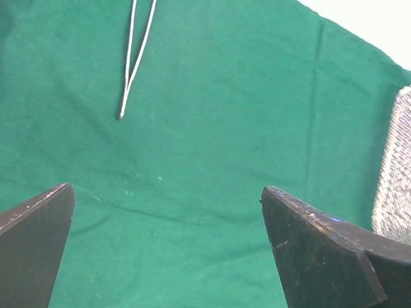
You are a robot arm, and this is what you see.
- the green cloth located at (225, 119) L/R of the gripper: right
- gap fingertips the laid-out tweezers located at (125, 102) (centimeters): 16
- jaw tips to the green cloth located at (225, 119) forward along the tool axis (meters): 0.16
